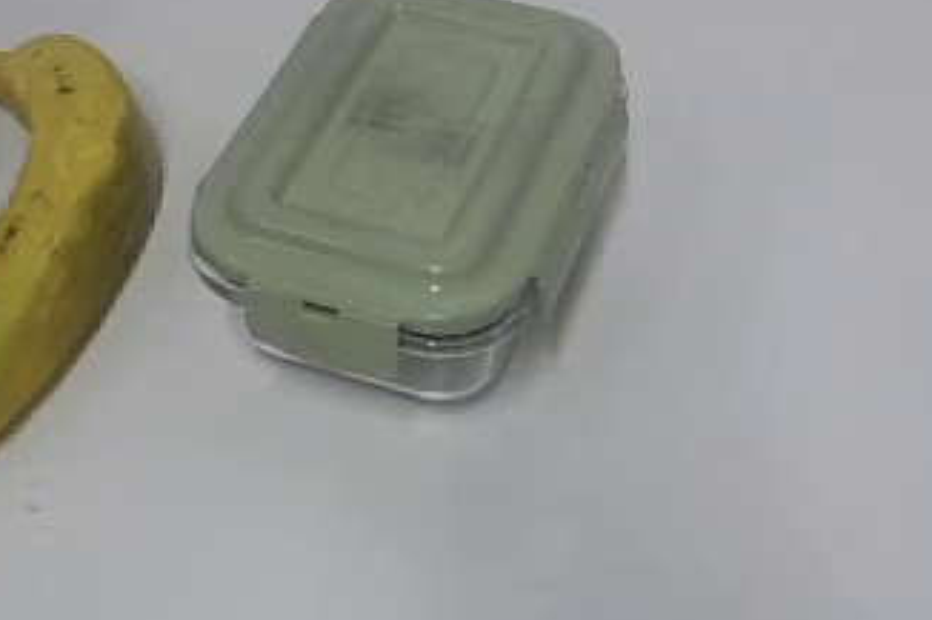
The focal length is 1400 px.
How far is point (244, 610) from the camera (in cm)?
39.1
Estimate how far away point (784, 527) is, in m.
0.41
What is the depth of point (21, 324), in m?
0.41
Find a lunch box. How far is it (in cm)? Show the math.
Location: (407, 181)
Endpoints: (255, 102), (580, 264)
Span in the image = √((580 - 255)² + (264 - 102)²) = 363 px
Actual span ≈ 11.1 cm
Depth = focal length × actual span / span in the image = 1400 × 11.1 / 363 = 42.8 cm
